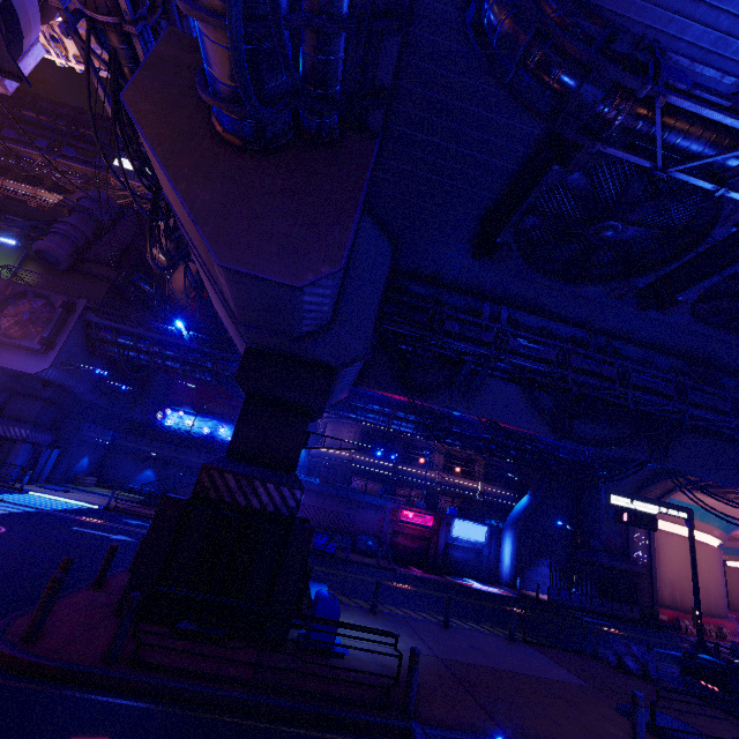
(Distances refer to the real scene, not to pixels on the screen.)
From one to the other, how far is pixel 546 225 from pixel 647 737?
41.7 ft

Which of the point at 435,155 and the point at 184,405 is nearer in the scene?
the point at 435,155

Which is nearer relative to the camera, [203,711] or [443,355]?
[203,711]

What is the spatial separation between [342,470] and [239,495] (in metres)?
30.4

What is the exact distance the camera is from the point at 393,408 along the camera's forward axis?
3089cm

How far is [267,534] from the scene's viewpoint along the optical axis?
9719 millimetres

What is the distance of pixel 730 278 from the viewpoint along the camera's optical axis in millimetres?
10688

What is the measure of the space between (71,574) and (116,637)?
6.41 metres

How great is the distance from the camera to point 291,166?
28.3 feet

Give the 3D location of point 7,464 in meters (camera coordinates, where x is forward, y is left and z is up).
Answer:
(25.22, 24.71, -6.50)

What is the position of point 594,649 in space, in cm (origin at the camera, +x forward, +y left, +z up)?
(1475, -897, -1118)

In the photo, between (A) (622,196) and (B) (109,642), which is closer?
(B) (109,642)

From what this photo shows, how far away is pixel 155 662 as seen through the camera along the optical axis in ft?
22.6

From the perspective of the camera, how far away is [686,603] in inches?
1277

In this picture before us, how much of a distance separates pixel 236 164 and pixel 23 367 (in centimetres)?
2723

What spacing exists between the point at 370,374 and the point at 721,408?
45.3ft

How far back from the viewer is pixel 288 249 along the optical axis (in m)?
7.93

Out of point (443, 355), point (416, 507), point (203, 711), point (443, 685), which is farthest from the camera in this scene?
point (416, 507)

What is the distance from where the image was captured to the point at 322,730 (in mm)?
6359

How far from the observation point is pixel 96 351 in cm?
2945

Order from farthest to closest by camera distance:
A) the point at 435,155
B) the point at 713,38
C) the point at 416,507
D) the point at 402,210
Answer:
1. the point at 416,507
2. the point at 402,210
3. the point at 435,155
4. the point at 713,38

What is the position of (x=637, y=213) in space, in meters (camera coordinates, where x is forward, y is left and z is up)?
(9.47, -6.88, 4.01)

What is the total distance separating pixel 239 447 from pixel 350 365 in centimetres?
422
